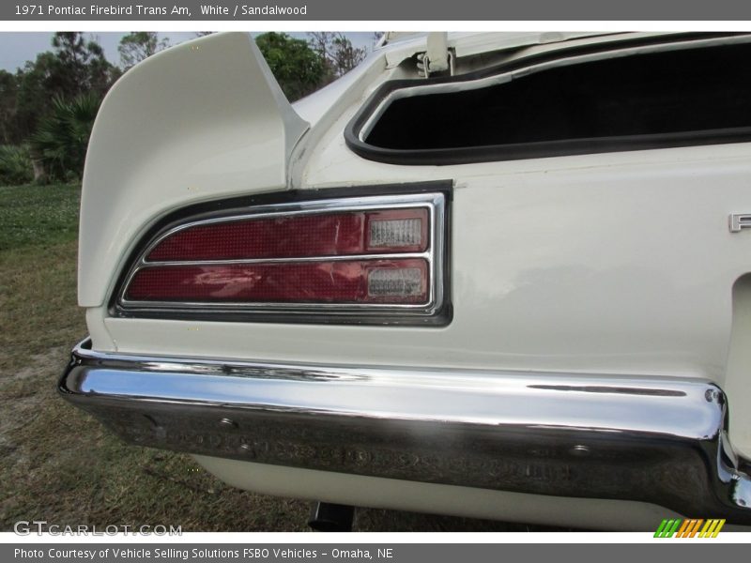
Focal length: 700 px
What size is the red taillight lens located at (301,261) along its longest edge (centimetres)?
39.0 centimetres
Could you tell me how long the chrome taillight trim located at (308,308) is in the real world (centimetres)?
39.9 centimetres
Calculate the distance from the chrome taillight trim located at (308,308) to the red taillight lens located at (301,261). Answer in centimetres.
6.0 centimetres
